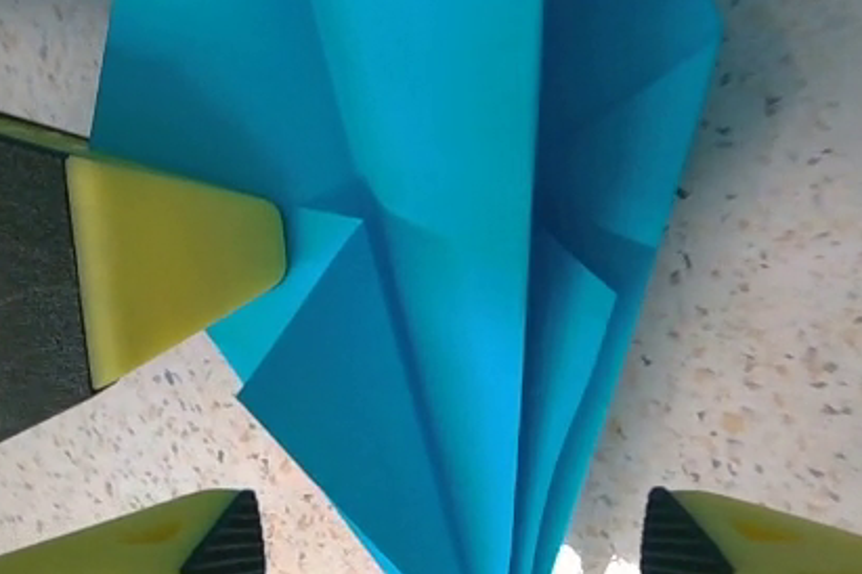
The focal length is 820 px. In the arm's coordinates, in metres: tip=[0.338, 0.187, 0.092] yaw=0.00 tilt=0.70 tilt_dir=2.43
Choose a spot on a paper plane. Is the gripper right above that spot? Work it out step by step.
Paper plane: at (399, 30)
Spot straight below the gripper: (602, 436)
Offset right in the image ≈ -0.026 m
Offset up in the image ≈ 0.064 m
Image right, in the arm's axes = (cos(yaw), sin(yaw)) = (cos(0.00), sin(0.00)) = (1.000, 0.000)
Image up, in the arm's axes = (-sin(yaw), cos(yaw)) = (0.000, 1.000)
Move = offset right × image right + offset up × image up = -0.026 × (1.000, 0.000) + 0.064 × (0.000, 1.000) = (-0.026, 0.064) m
New position = tip + move = (0.338, 0.187) + (-0.026, 0.064) = (0.312, 0.251) m
Distance to move = √((-0.026)² + 0.064²) = 0.069 m
Lined up (within 0.02 m)? 0.069 ≥ 0.02, so no
